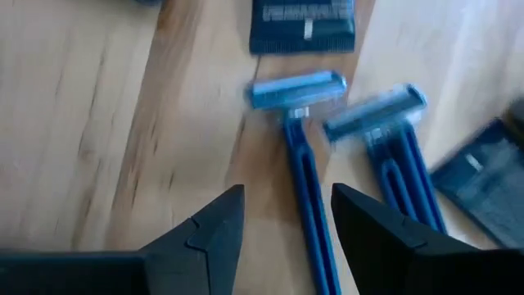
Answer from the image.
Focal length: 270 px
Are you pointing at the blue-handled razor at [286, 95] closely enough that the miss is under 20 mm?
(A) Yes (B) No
B
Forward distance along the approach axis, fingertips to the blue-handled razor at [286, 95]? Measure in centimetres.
1.6 cm
